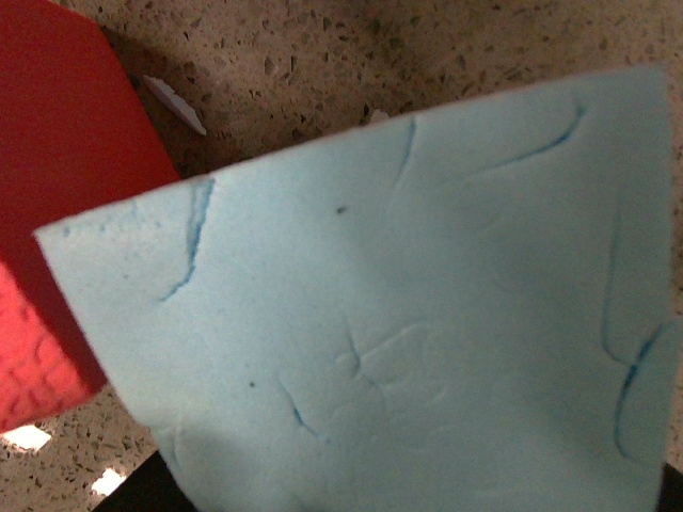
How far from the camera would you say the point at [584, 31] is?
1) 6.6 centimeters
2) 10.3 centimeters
2) 10.3 centimeters
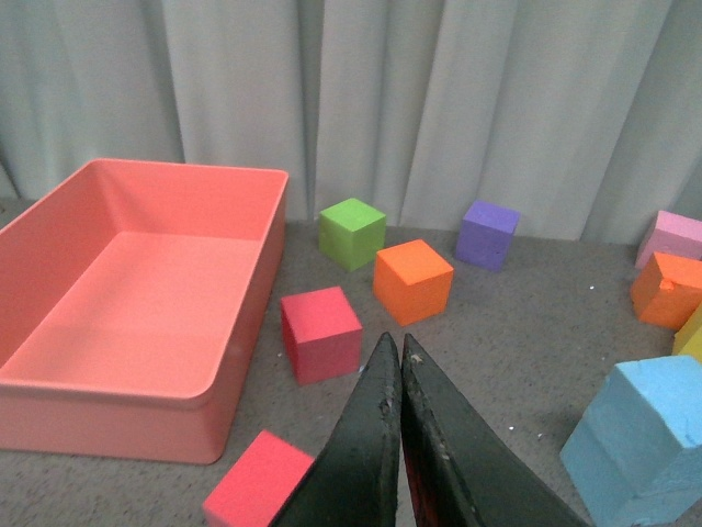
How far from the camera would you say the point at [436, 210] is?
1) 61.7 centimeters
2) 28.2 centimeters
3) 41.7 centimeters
1) 61.7 centimeters
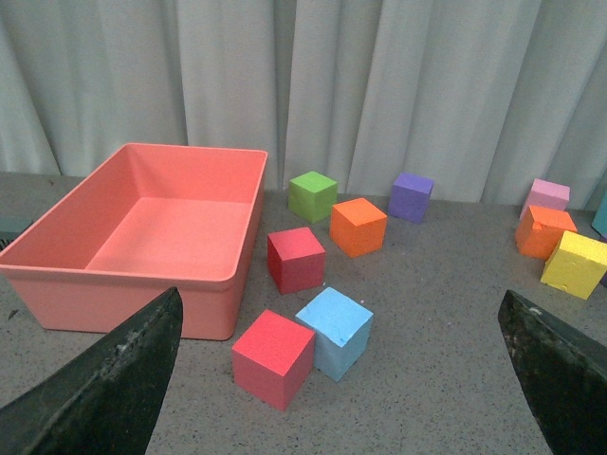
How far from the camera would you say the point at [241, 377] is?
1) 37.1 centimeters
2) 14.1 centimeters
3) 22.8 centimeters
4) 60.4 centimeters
1) 37.1 centimeters
